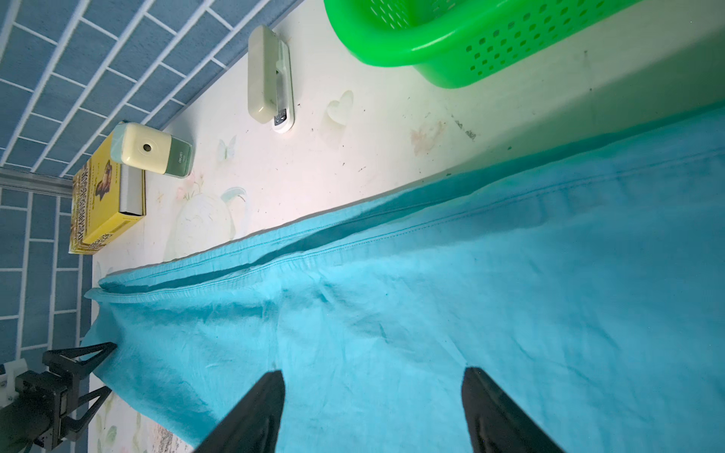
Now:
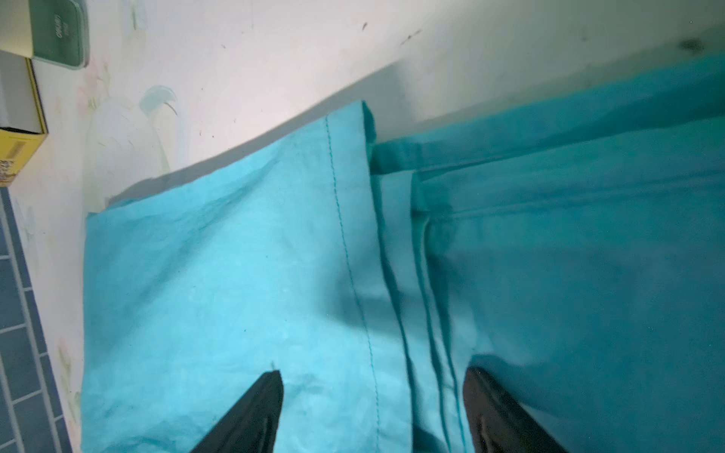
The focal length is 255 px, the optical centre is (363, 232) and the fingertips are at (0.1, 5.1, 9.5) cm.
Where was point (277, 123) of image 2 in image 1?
[305, 204]
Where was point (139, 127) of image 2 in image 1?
[218, 209]
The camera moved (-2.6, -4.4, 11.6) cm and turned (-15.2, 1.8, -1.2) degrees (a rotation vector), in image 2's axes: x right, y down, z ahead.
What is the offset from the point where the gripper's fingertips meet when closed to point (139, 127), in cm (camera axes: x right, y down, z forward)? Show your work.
In image 1: (218, 209)
Lens distortion: small
With the camera's turn undone = (218, 209) rotated by (15.2, -1.8, 1.2) degrees = (199, 133)
Shift in x = 199 - 139 = 60 px
Pixels from centre = 199 - 363 = -164 px
Depth = (focal length * move right - pixels from centre * move ahead) / shift = (255 * (-2.6) - (-164) * 11.6) / 60 = (-663 - (-1902.4)) / 60 = 1239.4 / 60 = 20.7 cm
Right of the camera: about -18.3 cm
Down from the camera: about -8.0 cm
From the fingertips = (right, down, depth) - fingertips = (-18.3, -8.0, 20.7) - (0.1, 5.1, 9.5) = (-18.4, -13.1, 11.2) cm
Between the fingers? no
